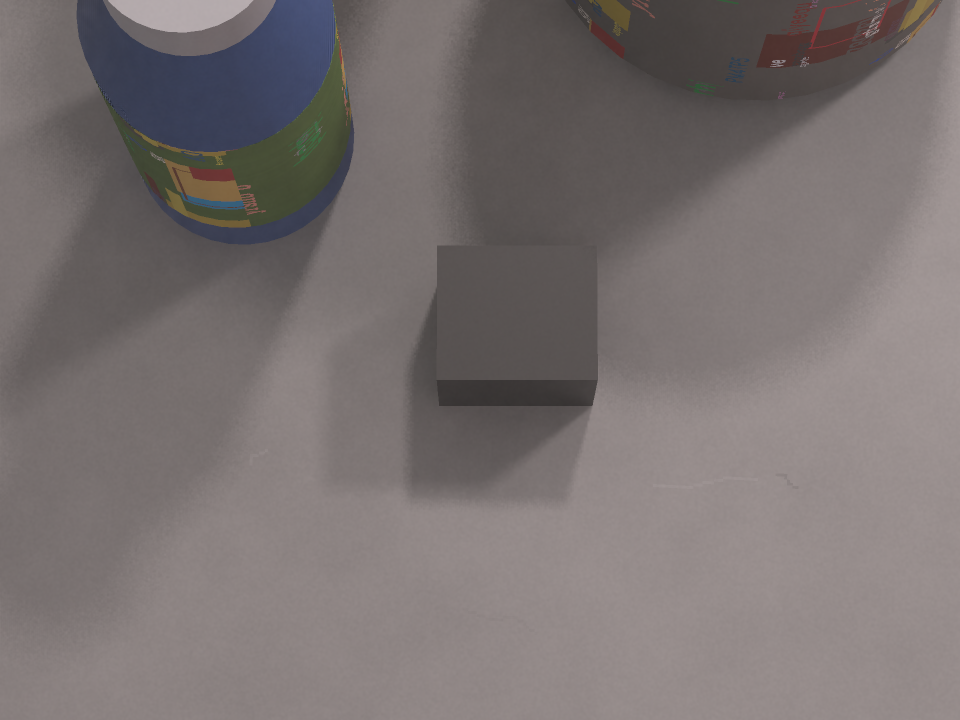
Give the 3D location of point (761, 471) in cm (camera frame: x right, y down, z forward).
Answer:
(5.4, 2.1, 57.1)

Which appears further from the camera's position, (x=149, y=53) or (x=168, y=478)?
(x=168, y=478)

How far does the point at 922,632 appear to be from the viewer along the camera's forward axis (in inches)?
22.24

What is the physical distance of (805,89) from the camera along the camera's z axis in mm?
573

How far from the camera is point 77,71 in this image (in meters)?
0.585

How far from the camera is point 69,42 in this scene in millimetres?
586

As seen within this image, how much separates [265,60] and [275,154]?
37 mm

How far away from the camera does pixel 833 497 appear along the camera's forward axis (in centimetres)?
57.0

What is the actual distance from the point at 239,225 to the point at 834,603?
0.134 metres

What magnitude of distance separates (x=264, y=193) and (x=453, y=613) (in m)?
0.089

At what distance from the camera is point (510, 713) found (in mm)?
562

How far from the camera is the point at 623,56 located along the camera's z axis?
578 millimetres

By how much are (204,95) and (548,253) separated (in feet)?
0.288

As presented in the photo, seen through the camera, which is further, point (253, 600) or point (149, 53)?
point (253, 600)

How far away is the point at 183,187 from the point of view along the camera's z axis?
0.538 meters

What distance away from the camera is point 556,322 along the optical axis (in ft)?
1.793

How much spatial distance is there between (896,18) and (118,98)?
147mm

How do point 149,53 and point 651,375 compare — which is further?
point 651,375

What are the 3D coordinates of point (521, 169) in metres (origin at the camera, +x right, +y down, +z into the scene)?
(0.008, -0.037, 0.582)

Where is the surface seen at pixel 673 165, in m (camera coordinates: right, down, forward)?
(0.038, -0.038, 0.582)
